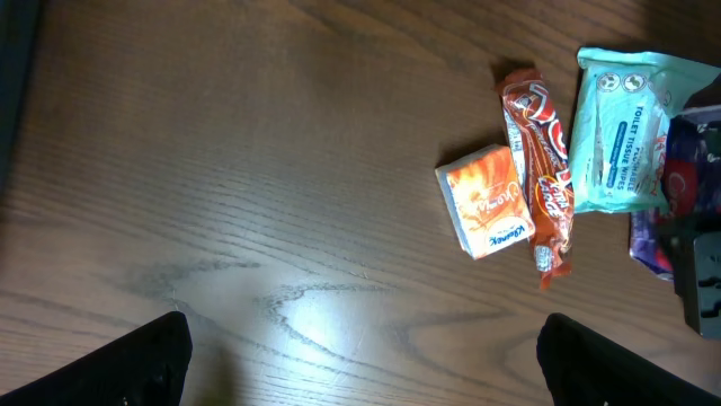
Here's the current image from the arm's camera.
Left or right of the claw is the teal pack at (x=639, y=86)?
Confirmed: right.
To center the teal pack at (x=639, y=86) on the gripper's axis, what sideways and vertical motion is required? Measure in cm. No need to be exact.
To center the teal pack at (x=639, y=86) on the tool axis, the gripper moves 19 centimetres right and 4 centimetres up.
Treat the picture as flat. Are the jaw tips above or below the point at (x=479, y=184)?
In the picture, the jaw tips are below the point at (x=479, y=184).
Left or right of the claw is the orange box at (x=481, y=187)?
Confirmed: right.
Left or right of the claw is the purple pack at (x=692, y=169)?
Confirmed: right.
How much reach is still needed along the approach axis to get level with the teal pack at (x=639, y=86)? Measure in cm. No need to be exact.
19 centimetres.
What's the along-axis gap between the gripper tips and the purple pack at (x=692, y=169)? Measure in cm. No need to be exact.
I'd say 16 centimetres.
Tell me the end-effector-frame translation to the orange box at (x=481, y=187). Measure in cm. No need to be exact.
Shift 8 centimetres right, 3 centimetres down and 17 centimetres forward.
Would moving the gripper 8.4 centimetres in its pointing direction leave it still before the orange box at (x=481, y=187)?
Yes.
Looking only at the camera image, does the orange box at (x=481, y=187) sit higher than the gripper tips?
Yes.
